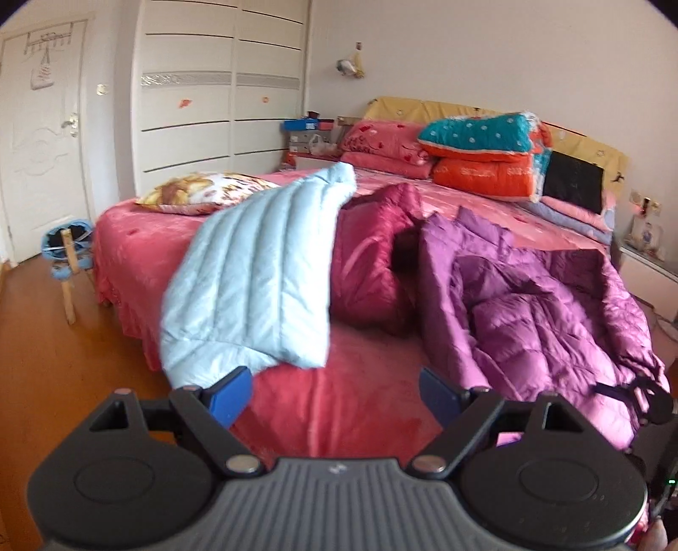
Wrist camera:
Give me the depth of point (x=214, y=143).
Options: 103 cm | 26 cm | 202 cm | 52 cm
202 cm
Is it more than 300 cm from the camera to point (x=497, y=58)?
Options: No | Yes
No
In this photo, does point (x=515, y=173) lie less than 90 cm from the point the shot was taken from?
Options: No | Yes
No
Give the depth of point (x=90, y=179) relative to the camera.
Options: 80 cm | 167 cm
167 cm
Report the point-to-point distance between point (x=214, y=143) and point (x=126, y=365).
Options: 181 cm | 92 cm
181 cm
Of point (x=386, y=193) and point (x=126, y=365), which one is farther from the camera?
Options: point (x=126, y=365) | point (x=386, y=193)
point (x=126, y=365)
